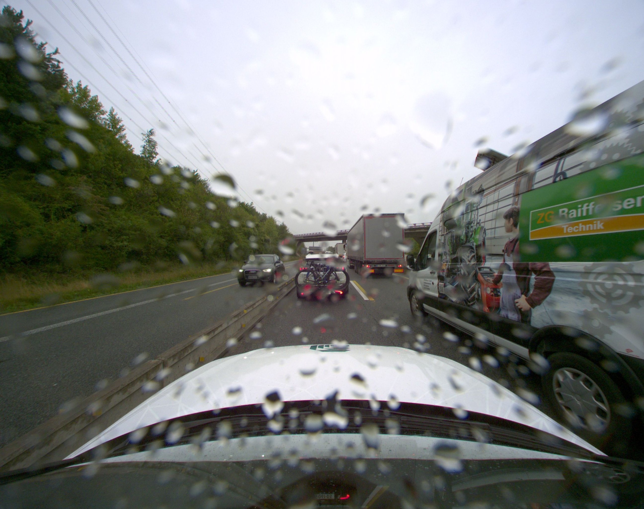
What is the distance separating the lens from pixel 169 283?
547 inches

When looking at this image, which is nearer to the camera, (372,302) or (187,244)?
(372,302)

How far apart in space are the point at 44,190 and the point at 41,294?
7567mm

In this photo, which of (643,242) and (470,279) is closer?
(643,242)

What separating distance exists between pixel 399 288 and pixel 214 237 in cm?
2428

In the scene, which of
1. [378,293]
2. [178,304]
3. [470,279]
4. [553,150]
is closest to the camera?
[553,150]

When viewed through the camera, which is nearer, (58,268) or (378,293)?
(378,293)

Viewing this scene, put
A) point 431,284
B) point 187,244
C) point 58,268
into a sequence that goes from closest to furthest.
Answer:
point 431,284, point 58,268, point 187,244

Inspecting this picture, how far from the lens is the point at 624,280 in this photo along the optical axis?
5.37 feet

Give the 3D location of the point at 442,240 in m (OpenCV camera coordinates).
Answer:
(2.07, -0.22, 4.31)

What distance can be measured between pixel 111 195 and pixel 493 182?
27.0 meters

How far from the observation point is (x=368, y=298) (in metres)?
8.28

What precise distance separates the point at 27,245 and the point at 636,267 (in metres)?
16.9

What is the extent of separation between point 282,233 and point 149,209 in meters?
51.3

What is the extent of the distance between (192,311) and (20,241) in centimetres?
985

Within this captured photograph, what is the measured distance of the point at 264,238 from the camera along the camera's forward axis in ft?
154

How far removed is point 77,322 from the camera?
5.60 m

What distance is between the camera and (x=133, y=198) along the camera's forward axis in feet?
64.3

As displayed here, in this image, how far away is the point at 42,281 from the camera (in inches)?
407

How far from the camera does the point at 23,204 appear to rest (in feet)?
32.2

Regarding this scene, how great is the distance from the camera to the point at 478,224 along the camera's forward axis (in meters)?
3.24

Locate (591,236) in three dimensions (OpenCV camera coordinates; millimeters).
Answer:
(2020, -122, 1836)

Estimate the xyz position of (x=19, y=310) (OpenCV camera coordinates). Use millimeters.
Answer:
(-9018, 1674, 7081)
